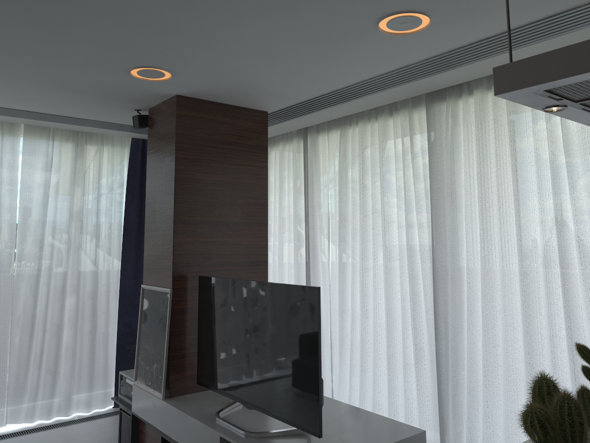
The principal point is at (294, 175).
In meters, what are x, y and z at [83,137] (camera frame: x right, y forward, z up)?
(-2.00, 4.83, 0.36)

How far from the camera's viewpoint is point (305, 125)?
4.58m

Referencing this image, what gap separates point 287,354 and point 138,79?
6.33 feet

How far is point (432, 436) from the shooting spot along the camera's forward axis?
3.49 metres

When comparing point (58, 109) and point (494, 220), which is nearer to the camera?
point (494, 220)

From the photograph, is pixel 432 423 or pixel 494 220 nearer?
pixel 494 220

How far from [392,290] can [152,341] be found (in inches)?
70.3

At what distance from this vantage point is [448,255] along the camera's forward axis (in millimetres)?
3398

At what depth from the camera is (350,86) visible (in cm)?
343

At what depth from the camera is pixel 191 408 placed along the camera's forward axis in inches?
123

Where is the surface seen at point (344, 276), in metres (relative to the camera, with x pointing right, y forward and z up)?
(0.41, 4.25, -0.83)

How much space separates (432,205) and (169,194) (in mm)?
1858

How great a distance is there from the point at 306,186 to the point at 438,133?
1.51 metres

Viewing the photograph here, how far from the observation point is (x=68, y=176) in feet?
15.4

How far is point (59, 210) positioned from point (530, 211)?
391 cm

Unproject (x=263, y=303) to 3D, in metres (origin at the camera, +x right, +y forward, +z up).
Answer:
(-0.18, 2.85, -0.71)

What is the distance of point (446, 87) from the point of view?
137 inches

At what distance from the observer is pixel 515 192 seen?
308cm

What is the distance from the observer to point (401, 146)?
3.84 meters

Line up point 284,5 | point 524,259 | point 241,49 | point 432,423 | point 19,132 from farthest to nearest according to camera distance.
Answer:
point 19,132 → point 432,423 → point 524,259 → point 241,49 → point 284,5

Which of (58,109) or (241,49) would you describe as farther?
(58,109)

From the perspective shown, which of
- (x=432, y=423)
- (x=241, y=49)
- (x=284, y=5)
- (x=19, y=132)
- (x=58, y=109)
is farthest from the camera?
(x=19, y=132)

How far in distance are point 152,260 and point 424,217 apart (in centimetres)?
200
